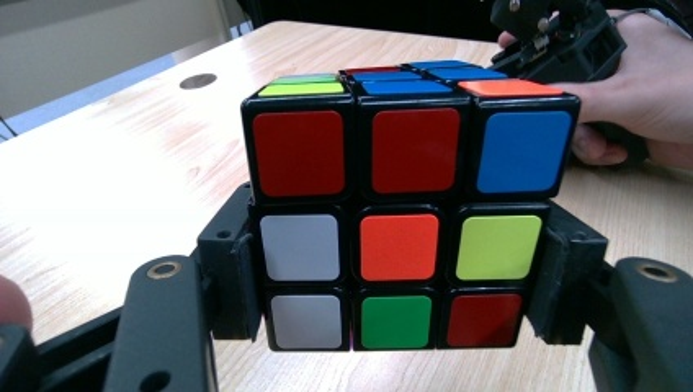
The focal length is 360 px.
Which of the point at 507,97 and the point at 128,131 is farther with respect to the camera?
the point at 128,131

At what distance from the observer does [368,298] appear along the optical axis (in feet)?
0.268

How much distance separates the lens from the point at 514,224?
0.246 feet

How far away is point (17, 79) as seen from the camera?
1.198m

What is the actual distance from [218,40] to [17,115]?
2.971 ft

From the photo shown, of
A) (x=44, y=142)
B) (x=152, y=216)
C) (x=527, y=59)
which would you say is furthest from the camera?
(x=44, y=142)

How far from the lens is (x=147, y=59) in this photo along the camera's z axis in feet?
5.053

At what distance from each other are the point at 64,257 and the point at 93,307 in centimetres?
6.1

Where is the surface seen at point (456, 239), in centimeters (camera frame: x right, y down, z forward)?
(2.4, 0.9, 7.6)

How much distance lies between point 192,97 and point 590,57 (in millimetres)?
400

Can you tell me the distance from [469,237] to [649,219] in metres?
0.225

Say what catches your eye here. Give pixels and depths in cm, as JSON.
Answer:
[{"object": "puzzle cube", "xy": [399, 209], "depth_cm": 7.5}]

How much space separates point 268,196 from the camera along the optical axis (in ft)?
0.244

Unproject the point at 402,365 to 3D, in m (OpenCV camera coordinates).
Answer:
(0.027, 0.082, 0.171)

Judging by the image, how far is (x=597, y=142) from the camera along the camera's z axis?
0.244 meters

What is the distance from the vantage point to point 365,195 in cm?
7.4

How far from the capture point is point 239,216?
3.27 inches

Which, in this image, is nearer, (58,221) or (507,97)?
(507,97)
